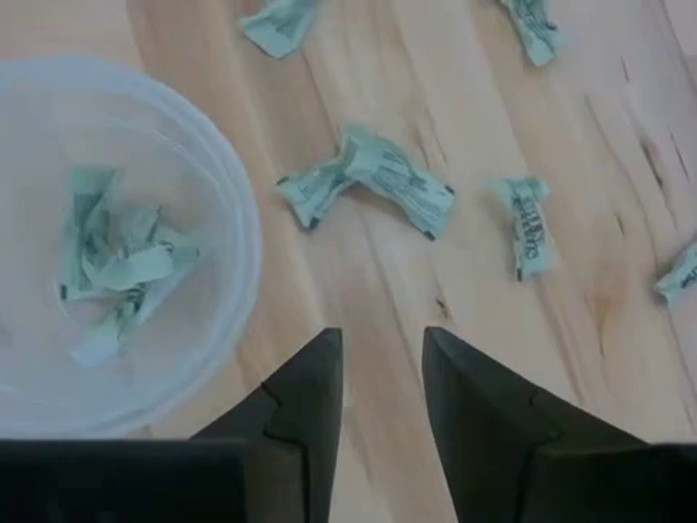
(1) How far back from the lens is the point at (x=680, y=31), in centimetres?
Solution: 29.3 centimetres
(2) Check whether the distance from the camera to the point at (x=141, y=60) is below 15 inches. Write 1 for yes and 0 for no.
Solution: 1
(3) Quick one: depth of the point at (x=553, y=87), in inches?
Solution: 10.5 inches
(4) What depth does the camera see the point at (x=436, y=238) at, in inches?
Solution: 9.5 inches
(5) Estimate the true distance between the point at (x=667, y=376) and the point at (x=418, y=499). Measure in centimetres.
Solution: 15.5 centimetres
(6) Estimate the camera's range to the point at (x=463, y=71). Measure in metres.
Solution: 0.257 metres
